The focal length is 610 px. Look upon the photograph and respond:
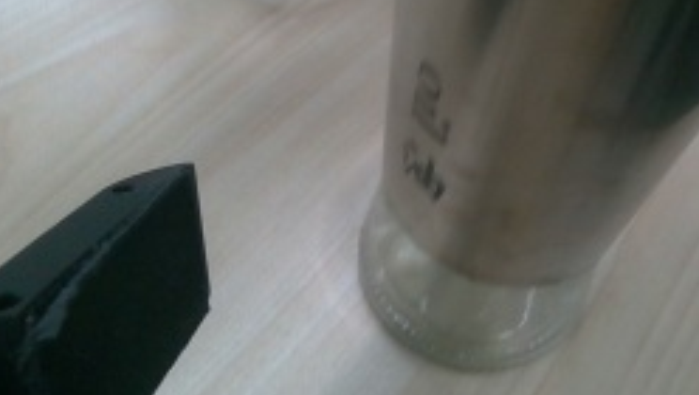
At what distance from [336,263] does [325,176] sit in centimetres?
3.0

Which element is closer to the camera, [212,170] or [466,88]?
[466,88]

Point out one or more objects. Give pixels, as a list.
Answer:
- steel bottle (559, 63)

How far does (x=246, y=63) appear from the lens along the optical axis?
0.218 meters

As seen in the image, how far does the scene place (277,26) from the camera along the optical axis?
22.6 centimetres

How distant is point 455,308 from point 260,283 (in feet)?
0.181

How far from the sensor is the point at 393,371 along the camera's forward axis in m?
0.166

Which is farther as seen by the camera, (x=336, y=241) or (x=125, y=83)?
(x=125, y=83)

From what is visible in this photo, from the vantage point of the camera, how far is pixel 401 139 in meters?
0.110

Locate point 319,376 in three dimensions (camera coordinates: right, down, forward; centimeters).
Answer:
(-0.7, 4.6, 16.6)

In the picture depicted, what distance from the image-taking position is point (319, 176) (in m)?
0.195

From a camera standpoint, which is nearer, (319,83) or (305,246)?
(305,246)

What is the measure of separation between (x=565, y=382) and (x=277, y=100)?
12.6 centimetres

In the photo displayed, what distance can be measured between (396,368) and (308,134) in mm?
80

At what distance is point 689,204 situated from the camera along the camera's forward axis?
0.623ft

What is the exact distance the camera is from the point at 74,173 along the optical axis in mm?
195

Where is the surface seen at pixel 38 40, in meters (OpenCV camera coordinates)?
(-0.107, -0.054, 0.221)

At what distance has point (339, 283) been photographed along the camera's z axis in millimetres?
178
